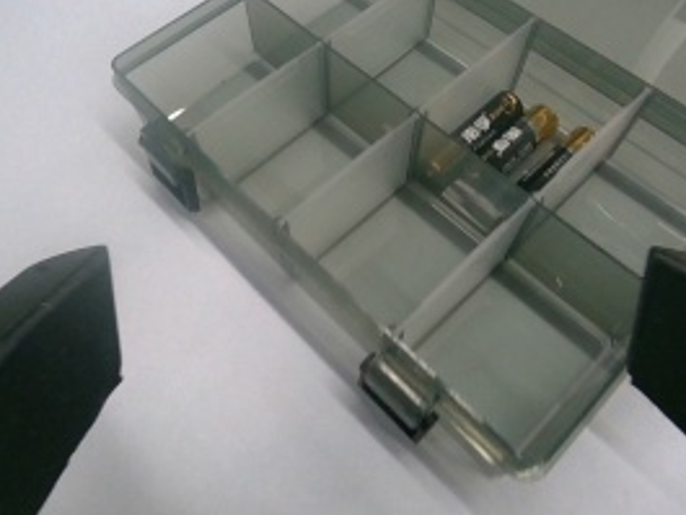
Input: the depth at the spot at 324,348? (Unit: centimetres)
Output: 19.9 centimetres
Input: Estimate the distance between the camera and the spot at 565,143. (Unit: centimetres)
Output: 22.1 centimetres
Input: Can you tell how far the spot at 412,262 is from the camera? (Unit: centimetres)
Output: 21.2 centimetres
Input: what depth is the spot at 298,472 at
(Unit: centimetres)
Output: 18.2 centimetres
